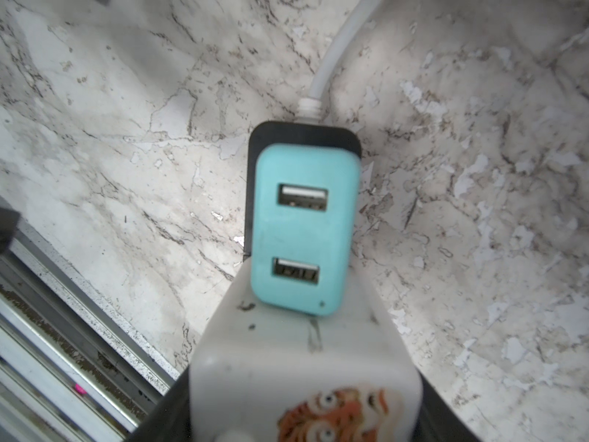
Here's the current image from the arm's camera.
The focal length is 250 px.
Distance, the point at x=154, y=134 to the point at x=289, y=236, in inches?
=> ~4.8 in
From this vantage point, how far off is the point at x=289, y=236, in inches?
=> ~2.5 in
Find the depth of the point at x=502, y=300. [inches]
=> ~5.7 in
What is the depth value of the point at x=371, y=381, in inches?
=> ~2.2 in
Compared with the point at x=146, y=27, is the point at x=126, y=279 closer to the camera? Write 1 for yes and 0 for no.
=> 0
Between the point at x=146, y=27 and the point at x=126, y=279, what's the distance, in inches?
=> ~5.5 in
